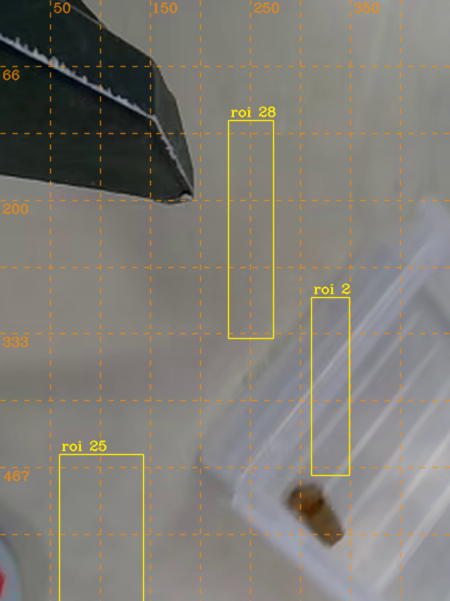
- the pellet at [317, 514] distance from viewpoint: 226 mm
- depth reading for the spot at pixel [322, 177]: 229 mm
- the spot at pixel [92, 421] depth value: 204 mm
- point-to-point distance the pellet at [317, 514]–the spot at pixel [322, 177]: 101 mm
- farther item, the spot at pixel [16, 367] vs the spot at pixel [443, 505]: The spot at pixel [443, 505]
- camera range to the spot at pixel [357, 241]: 235 mm
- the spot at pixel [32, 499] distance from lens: 197 mm
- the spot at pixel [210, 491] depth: 217 mm
